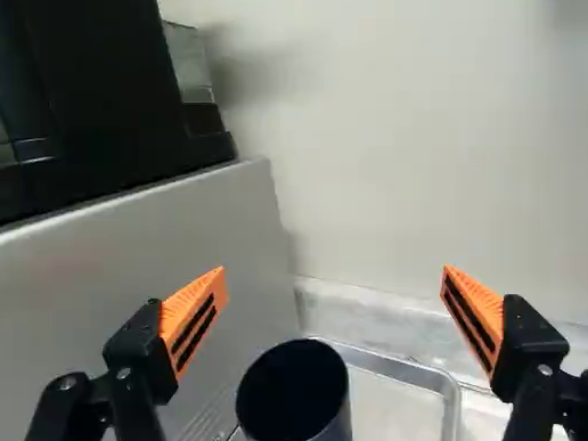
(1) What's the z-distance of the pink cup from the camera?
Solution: can't see any pink cup
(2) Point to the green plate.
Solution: not in this picture
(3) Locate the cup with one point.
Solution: x=293, y=392
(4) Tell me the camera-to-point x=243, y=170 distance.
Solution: 317 mm
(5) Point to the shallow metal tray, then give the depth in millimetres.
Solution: x=454, y=423, 291 mm
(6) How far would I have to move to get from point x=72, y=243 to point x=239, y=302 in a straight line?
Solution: 176 mm
